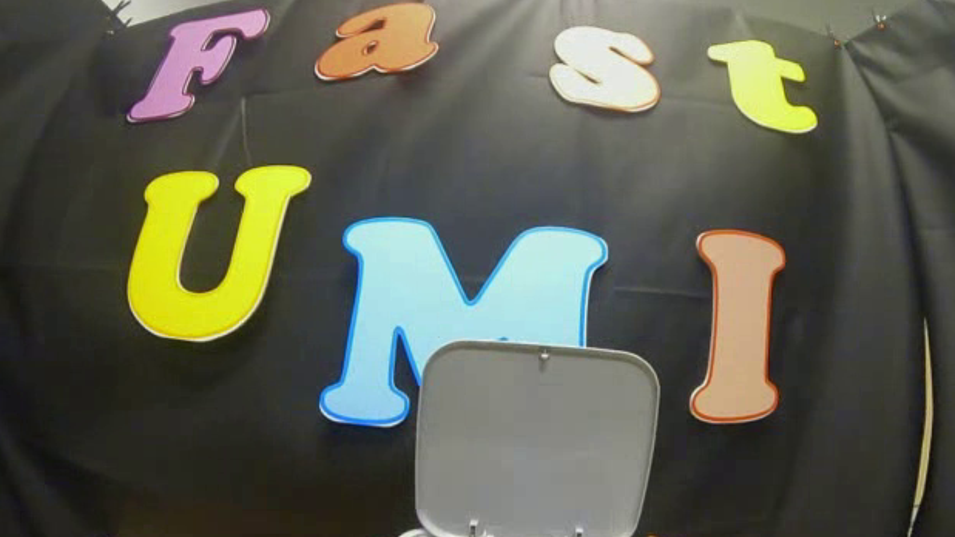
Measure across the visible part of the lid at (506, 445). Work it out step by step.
Real size ≈ 20.0 cm
Endpoints: (417, 439), (651, 455)
Size in the image = sqrt((651 - 417)^2 + (455 - 439)^2) = 235 px
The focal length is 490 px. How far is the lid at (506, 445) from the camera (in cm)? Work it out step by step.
Depth = focal length * real size / size in the image = 490 * 20.0 / 235 = 41.7 cm
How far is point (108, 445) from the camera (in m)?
0.591
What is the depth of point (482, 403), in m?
0.398
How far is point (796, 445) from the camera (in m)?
0.680
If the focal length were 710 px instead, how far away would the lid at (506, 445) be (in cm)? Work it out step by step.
Depth = focal length * real size / size in the image = 710 * 20.0 / 235 = 60.4 cm
